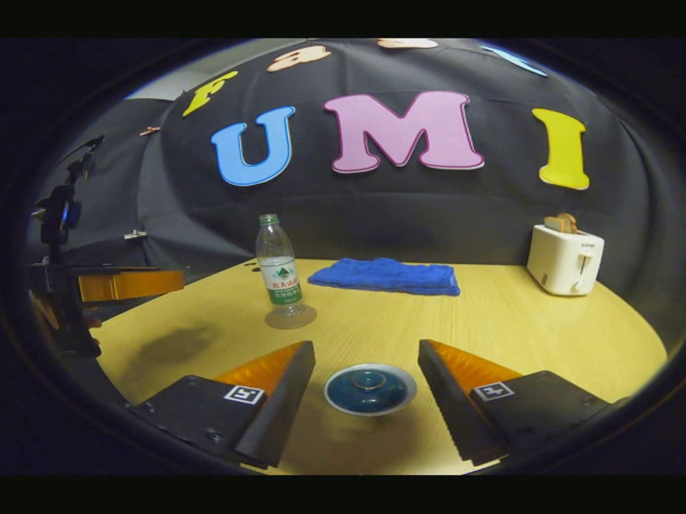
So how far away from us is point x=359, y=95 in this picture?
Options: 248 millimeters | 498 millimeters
498 millimeters
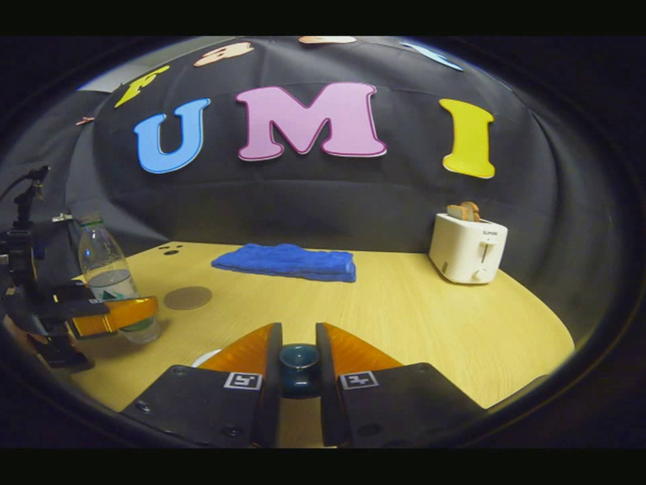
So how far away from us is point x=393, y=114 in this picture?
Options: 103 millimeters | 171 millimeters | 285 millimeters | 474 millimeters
474 millimeters
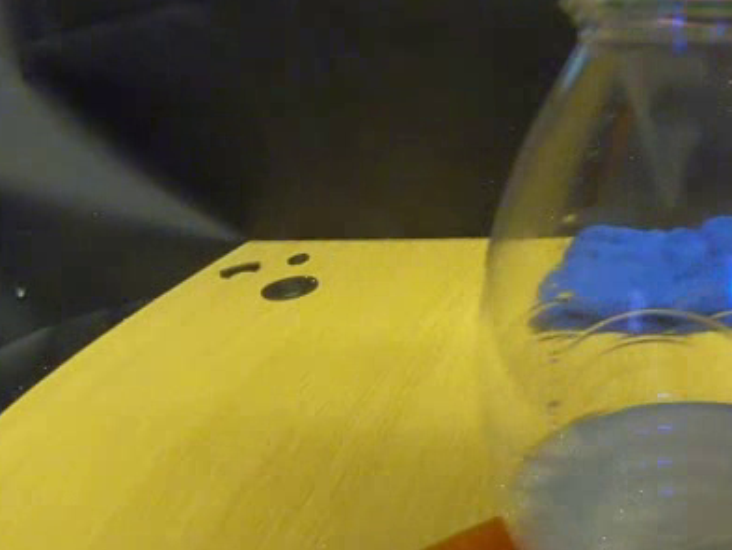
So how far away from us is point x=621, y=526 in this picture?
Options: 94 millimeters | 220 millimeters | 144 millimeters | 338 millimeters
94 millimeters
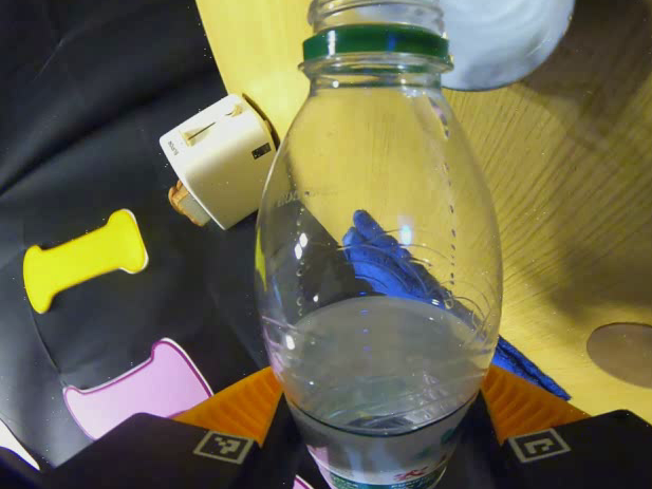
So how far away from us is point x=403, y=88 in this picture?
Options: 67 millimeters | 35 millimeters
67 millimeters
